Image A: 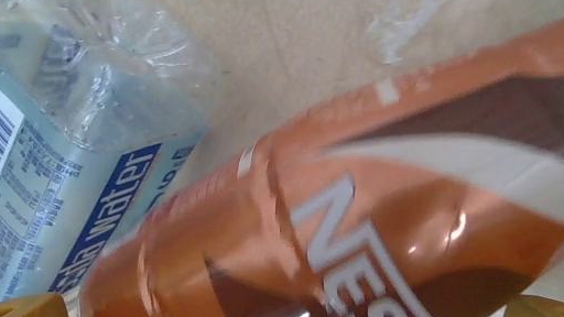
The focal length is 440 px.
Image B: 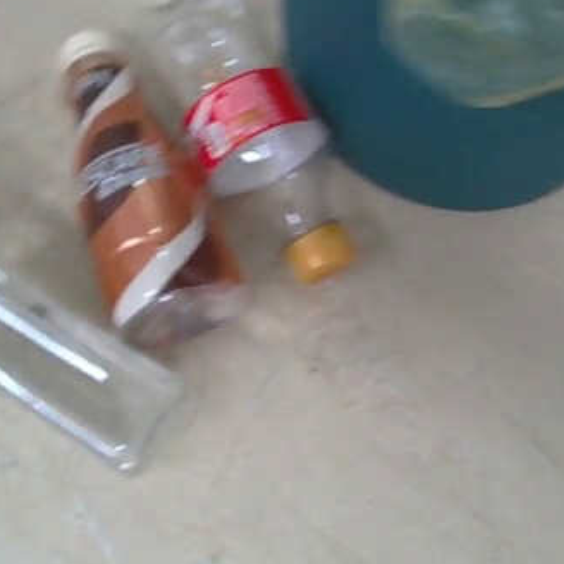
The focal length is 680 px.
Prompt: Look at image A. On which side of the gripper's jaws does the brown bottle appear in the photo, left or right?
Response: right

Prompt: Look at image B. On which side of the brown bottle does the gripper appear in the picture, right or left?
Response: right

